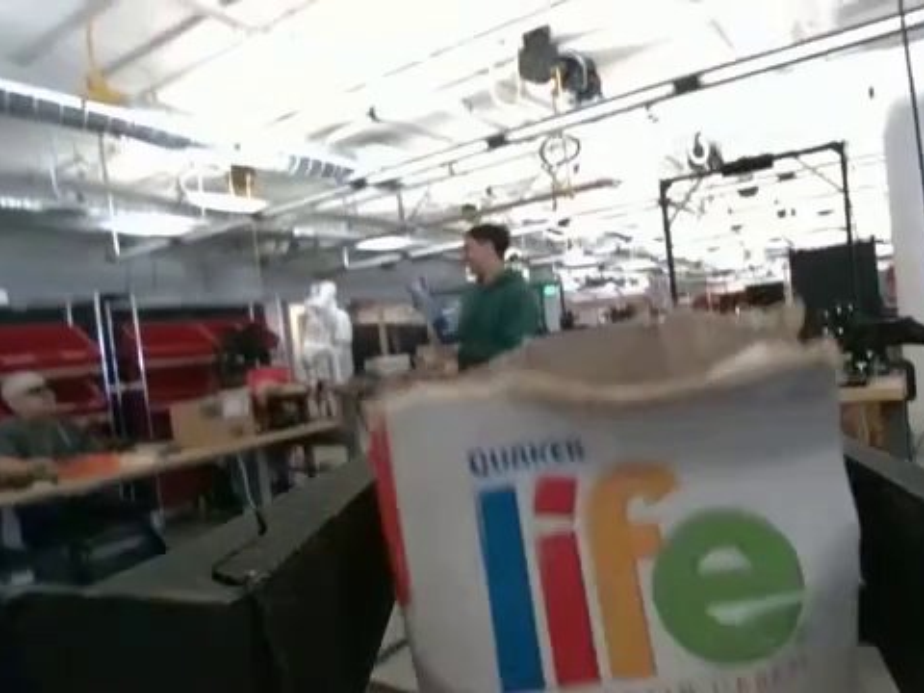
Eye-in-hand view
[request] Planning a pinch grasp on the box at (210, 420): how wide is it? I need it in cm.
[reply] 24.1 cm
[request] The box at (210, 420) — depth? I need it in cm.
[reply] 303.1 cm
